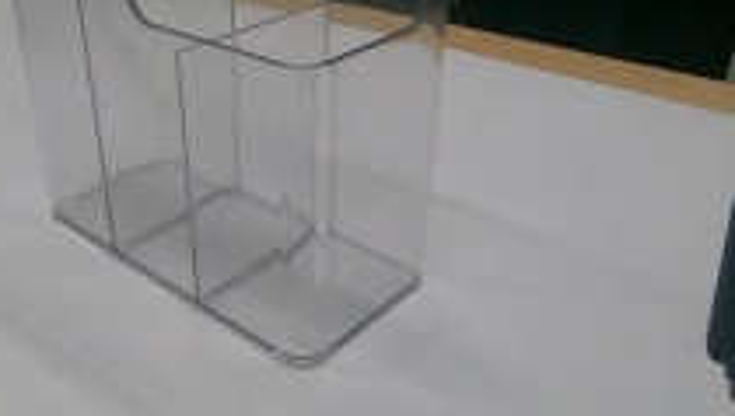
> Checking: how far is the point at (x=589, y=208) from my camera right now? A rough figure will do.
29 cm.
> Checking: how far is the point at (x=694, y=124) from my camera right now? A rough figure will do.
36 cm.
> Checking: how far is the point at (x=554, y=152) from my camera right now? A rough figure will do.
33 cm.
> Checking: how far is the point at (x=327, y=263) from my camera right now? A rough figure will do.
20 cm.
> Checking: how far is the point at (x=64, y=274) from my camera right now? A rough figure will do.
24 cm.
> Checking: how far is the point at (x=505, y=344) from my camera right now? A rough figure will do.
22 cm.
